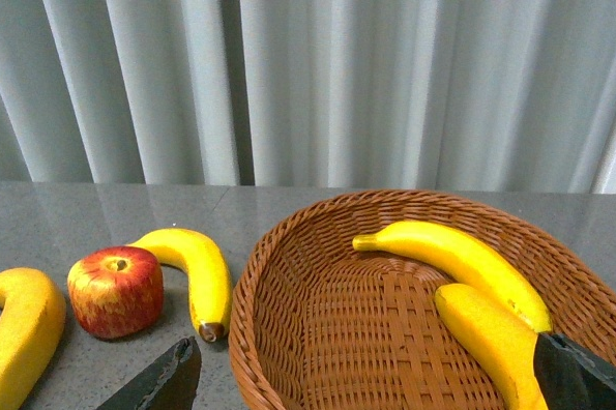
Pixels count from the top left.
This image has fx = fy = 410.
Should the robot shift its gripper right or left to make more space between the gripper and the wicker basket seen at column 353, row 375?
left
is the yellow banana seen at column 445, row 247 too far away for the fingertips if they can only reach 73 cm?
No.
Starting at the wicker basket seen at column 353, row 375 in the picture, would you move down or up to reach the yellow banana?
up
